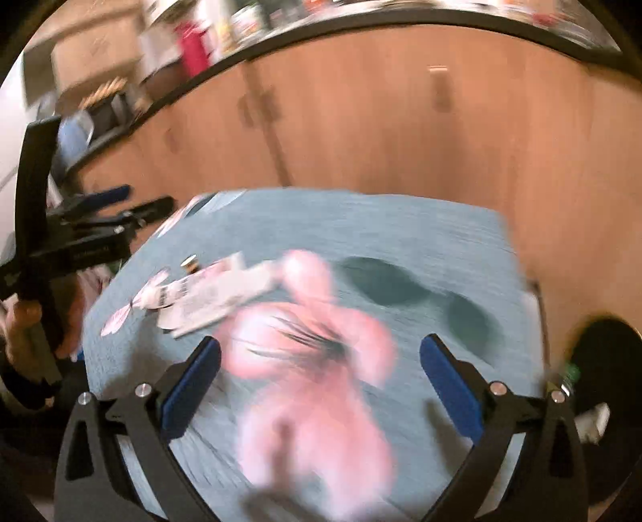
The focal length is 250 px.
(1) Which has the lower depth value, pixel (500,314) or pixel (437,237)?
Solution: pixel (500,314)
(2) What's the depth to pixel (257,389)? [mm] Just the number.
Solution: 180
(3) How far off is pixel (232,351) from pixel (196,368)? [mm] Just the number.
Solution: 137
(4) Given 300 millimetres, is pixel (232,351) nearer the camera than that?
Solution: Yes
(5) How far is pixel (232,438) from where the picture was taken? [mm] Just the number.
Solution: 149
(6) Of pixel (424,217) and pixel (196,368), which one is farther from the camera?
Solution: pixel (424,217)
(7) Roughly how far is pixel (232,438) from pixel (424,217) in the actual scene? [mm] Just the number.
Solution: 297
